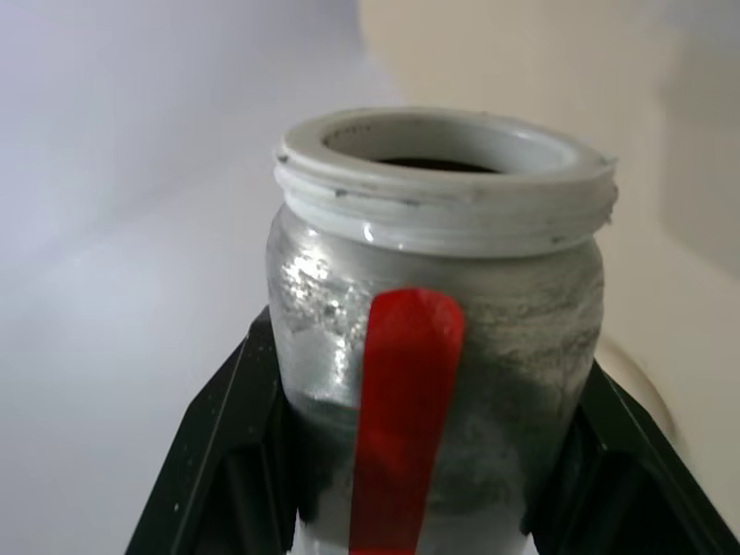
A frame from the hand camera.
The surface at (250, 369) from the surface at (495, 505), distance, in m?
0.039 meters
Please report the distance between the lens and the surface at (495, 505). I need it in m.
0.061 meters
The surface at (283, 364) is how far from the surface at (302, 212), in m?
0.021 meters
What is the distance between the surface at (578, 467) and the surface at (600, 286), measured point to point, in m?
0.025 meters
